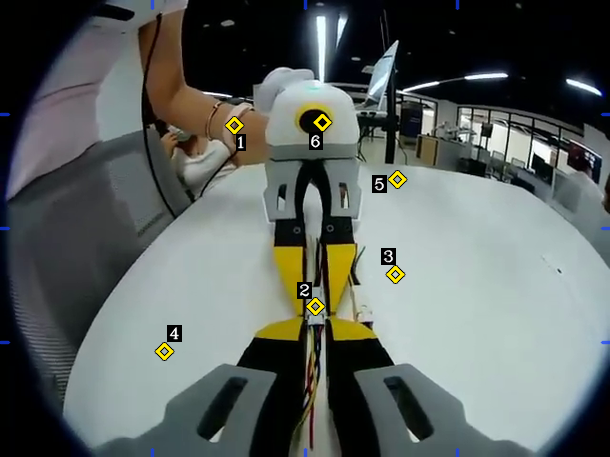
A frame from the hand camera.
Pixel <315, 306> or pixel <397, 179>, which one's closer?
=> Pixel <315, 306>.
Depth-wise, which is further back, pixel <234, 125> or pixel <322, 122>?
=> Pixel <234, 125>.
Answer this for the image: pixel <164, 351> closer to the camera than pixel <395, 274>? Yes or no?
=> Yes.
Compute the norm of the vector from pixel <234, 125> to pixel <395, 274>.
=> 0.263 meters.
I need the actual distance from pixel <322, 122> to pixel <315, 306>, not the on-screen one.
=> 0.128 meters.
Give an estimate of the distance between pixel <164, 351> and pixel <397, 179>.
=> 0.478 meters.
